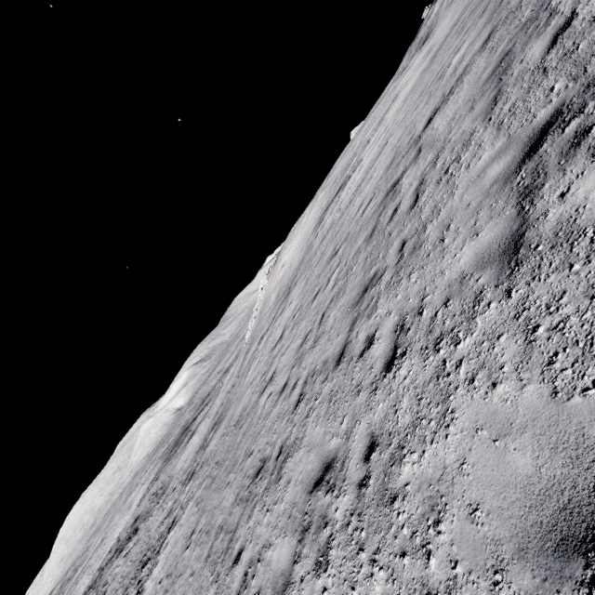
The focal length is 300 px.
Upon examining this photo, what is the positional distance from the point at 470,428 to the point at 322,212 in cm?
2349

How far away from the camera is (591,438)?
1992 mm

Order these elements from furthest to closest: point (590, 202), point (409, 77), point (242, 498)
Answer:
point (409, 77) > point (242, 498) > point (590, 202)

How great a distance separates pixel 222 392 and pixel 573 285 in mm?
36887

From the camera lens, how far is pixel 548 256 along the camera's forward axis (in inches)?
116

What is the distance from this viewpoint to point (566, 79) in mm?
3977

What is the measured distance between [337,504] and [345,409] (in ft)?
4.87

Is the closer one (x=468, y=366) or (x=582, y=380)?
(x=582, y=380)

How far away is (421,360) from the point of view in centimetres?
403

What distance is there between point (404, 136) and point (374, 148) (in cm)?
679

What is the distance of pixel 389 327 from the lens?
5.29 meters

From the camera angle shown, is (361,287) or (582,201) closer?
(582,201)

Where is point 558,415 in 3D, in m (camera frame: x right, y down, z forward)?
(1.96, 0.88, 2.24)

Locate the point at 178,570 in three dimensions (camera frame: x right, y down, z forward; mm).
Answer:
(-4772, 10985, 11977)

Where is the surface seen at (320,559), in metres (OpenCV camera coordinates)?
(0.31, 3.57, 4.06)

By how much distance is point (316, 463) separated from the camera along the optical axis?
544 centimetres

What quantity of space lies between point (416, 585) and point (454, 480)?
955mm

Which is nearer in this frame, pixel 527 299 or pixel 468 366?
pixel 527 299

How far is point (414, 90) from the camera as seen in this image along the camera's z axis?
50.0 ft

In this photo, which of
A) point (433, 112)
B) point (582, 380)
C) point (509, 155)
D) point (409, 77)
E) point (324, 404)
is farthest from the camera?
point (409, 77)

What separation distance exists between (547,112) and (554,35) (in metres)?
2.02

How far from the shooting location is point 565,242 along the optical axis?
112 inches

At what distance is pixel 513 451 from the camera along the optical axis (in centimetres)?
241
